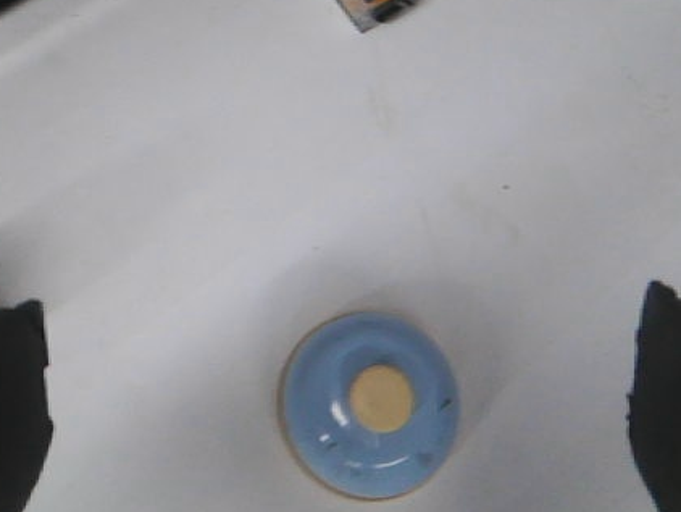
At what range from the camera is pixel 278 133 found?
1.002ft

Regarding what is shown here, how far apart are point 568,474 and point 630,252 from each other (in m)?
0.085

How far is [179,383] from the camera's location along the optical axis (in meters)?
0.281

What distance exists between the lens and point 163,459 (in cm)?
27.4

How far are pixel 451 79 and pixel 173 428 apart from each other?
17.0cm

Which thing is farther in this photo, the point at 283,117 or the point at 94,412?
the point at 283,117

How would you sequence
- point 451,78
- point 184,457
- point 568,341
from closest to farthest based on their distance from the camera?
1. point 184,457
2. point 568,341
3. point 451,78

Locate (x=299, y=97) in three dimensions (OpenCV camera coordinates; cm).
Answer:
(-1.6, -6.3, 30.9)

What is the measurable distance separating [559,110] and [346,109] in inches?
3.42

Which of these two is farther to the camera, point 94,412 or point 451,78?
point 451,78

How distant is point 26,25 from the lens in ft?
1.004

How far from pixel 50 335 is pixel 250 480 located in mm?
85

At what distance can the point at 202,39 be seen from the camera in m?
0.312

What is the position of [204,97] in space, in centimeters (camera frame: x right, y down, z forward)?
(-5.4, -6.2, 30.6)

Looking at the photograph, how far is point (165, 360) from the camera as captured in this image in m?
0.282

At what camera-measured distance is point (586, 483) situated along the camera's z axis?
0.284 m

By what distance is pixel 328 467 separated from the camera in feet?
0.821

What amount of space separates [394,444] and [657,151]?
0.543 feet

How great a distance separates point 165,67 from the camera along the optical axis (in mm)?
308

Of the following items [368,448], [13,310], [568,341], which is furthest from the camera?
[568,341]

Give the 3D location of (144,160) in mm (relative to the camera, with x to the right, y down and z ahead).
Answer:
(-74, -36, 298)

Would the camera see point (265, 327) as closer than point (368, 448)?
No

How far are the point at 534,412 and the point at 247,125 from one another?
0.150 m
